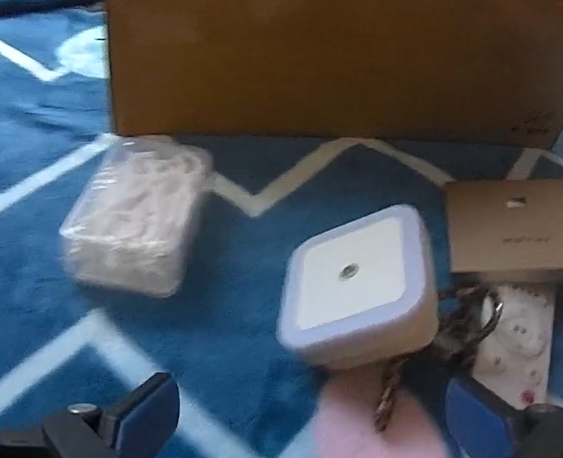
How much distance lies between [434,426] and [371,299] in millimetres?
64

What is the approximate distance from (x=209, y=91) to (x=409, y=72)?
0.127m

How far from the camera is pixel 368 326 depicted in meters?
0.194

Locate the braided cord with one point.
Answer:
[442, 342]

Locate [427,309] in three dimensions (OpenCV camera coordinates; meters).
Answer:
(0.054, 0.030, 0.191)

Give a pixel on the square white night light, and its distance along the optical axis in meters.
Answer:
(354, 286), 0.212 meters

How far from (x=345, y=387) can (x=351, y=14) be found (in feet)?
0.677

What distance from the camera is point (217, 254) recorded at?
268 mm

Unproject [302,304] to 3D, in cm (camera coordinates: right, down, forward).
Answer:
(0.9, 3.2, 22.2)

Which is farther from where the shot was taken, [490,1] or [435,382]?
[490,1]

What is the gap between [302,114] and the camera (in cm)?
34.1

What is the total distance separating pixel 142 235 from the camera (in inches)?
9.22

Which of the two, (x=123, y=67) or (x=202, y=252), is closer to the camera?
(x=202, y=252)

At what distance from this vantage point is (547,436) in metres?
0.083

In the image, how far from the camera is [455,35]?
0.307 metres

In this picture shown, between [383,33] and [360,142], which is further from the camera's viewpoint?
[360,142]

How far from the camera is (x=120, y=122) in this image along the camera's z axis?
0.327 m

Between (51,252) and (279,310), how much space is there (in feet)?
0.399

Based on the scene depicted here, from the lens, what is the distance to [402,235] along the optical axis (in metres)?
0.218
